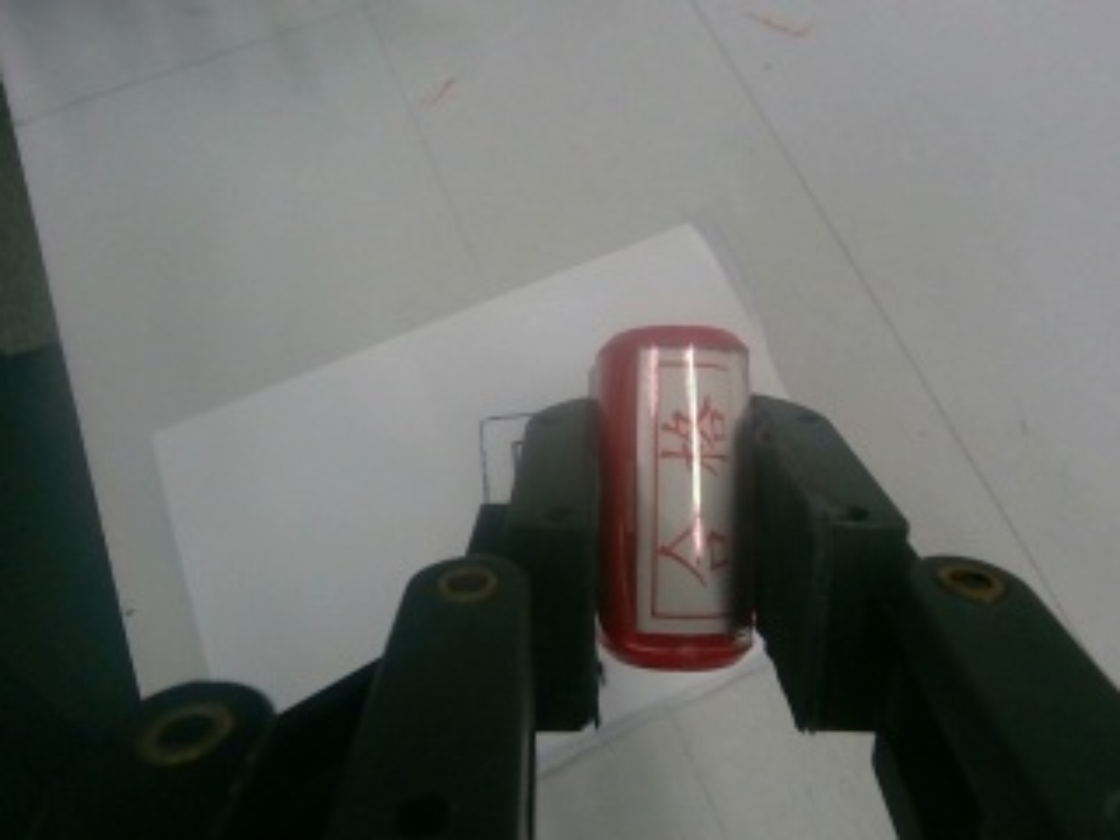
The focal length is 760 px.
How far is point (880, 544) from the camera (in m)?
0.074
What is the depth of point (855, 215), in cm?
20.6
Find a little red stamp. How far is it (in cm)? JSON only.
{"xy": [673, 502], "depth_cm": 9.5}
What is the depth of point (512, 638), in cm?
6.4
